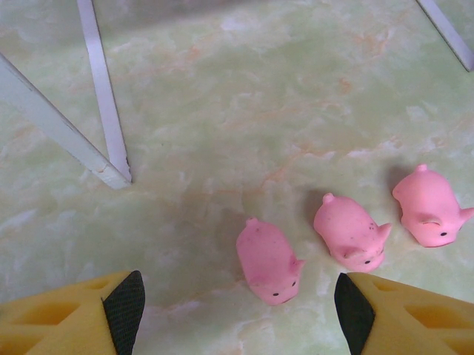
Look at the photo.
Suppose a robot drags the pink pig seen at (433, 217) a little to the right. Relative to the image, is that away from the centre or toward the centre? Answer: away from the centre
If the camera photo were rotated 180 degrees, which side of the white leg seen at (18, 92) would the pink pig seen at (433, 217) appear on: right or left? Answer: left
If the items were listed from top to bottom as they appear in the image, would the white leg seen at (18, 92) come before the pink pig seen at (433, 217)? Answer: yes
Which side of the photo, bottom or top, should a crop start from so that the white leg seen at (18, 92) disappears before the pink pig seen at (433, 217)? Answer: top
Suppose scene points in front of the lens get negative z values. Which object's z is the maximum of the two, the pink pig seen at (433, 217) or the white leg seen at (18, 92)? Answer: the white leg
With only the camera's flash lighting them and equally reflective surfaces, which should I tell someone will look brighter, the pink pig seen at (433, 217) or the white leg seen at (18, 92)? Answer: the white leg
